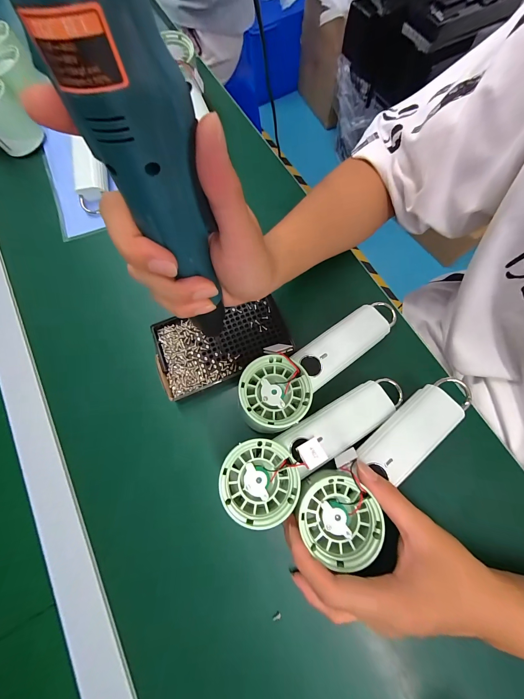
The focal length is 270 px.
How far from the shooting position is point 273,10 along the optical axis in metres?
1.122

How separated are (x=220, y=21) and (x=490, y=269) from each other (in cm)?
91.0

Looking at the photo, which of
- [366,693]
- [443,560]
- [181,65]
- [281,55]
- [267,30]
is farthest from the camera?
[281,55]

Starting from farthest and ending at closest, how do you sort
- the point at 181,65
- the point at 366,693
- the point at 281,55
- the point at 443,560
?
the point at 281,55, the point at 181,65, the point at 366,693, the point at 443,560

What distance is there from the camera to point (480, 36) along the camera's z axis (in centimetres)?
80.1

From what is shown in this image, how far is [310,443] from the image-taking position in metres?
0.231

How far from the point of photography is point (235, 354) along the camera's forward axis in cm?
28.8

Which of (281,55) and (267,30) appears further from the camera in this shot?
(281,55)

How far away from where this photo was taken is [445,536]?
0.663 feet

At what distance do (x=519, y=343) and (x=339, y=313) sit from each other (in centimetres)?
18.4

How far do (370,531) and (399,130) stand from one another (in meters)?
0.360

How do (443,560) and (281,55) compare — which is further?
(281,55)

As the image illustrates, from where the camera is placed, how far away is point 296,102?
1.385 meters

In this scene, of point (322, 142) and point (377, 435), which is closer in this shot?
point (377, 435)

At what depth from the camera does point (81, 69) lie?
0.082 metres

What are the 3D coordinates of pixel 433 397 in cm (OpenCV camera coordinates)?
(15.8, 4.4, 24.7)

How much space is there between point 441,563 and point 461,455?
112mm

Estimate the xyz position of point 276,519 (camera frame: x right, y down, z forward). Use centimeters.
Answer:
(1.1, 12.9, 20.0)

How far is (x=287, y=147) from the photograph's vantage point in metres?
1.307

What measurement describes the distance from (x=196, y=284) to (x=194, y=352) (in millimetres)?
136

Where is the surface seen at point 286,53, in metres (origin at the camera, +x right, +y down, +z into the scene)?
(0.121, -1.461, 1.318)

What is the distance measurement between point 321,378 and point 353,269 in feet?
0.545

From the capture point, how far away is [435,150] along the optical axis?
234 millimetres
